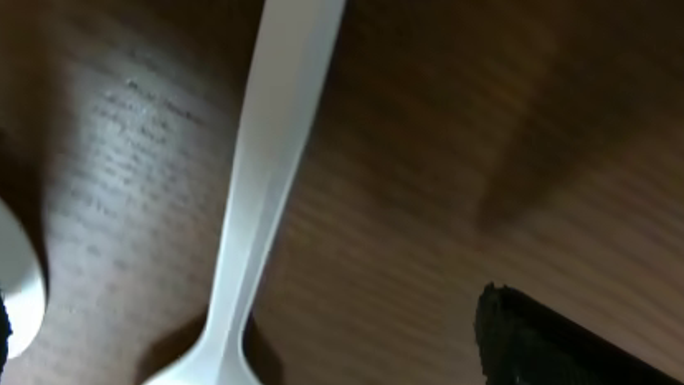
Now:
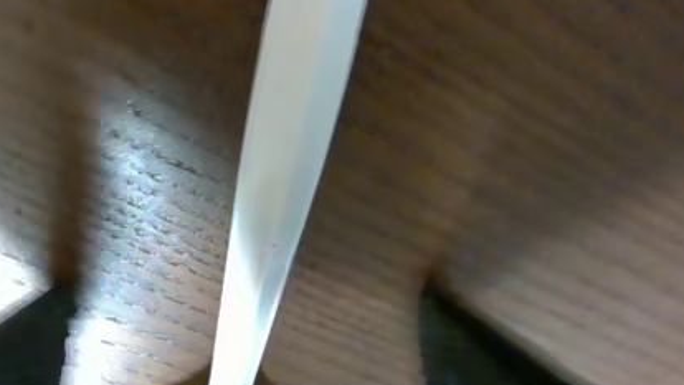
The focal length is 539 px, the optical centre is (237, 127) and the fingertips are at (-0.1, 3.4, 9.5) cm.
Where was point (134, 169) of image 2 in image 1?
[148, 118]
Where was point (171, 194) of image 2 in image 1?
[178, 143]
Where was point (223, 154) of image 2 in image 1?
[228, 110]
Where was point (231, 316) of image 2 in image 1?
[227, 263]
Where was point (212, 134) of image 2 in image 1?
[218, 90]
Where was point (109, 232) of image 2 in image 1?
[123, 177]
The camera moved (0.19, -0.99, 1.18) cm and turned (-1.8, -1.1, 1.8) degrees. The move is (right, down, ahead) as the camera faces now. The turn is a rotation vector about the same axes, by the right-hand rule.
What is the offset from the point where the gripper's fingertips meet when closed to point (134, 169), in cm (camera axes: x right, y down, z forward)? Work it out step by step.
Same point in image 1: (148, 118)
Lens distortion: small
Corrected for the turn = (148, 118) rotated by (1.8, 1.1, -1.8) degrees = (158, 104)
Shift in y = 104 − 169 = -65 px
Pixels from centre = 104 − 127 = -23 px
Depth = (focal length × move down − pixels from centre × move ahead) / shift = (539 × (-0.99) − (-23) × 1.18) / (-65) = (-533.61 − (-27.14)) / (-65) = -506.47 / (-65) = 7.8 cm
Right of the camera = (x − centre x) × depth / focal length = (134 − 237) × 7.8 / 539 = -1.5 cm
Down from the camera = (y − centre y) × depth / focal length = (169 − 127) × 7.8 / 539 = 0.6 cm
Offset = (right, down, depth) − fingertips = (-1.5, 0.6, 7.8) − (-0.1, 3.4, 9.5) = (-1.4, -2.8, -1.7) cm
Between the fingers? no
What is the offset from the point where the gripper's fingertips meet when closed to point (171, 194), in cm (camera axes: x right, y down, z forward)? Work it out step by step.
Same point in image 1: (178, 143)
Lens distortion: small
Corrected for the turn = (178, 143) rotated by (1.8, 1.1, -1.8) degrees = (189, 128)
Shift in y = 128 − 194 = -66 px
Pixels from centre = 128 − 127 = 1 px
Depth = (focal length × move down − pixels from centre × move ahead) / shift = (539 × (-0.99) − 1 × 1.18) / (-66) = (-533.61 − 1.18) / (-66) = -534.79 / (-66) = 8.1 cm
Right of the camera = (x − centre x) × depth / focal length = (171 − 237) × 8.1 / 539 = -1.0 cm
Down from the camera = (y − centre y) × depth / focal length = (194 − 127) × 8.1 / 539 = 1.0 cm
Offset = (right, down, depth) − fingertips = (-1.0, 1.0, 8.1) − (-0.1, 3.4, 9.5) = (-0.9, -2.4, -1.4) cm
Between the fingers? no
